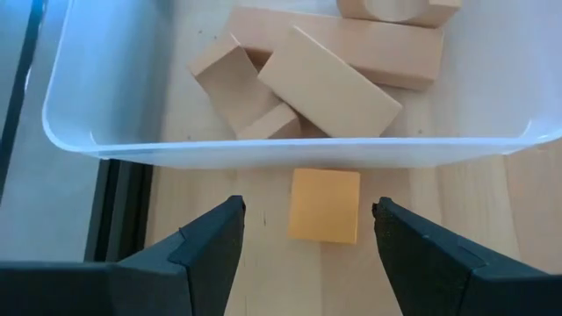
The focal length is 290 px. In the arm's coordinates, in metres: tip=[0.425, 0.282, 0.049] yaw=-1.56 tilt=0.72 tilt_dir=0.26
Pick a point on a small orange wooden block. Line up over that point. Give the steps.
Small orange wooden block: at (325, 204)
Going straight down, the gripper lands at: (314, 216)
Gap right in the picture ~ 0.005 m
Gap up in the picture ~ 0.005 m
Picture right, in the arm's axes = (cos(yaw), sin(yaw)) = (cos(-1.56), sin(-1.56)) = (0.011, -1.000)
Picture up, in the arm's axes = (-sin(yaw), cos(yaw)) = (1.000, 0.011)
Move = gap right * picture right + gap up * picture up = 0.005 * (0.011, -1.000) + 0.005 * (1.000, 0.011) = (0.005, -0.005) m
New position = tip + move = (0.425, 0.282) + (0.005, -0.005) = (0.430, 0.277) m
Distance to move = sqrt(0.005**2 + (-0.005)**2) = 0.007 m
Lined up before the move (within 0.02 m)? 0.007 < 0.02, so yes
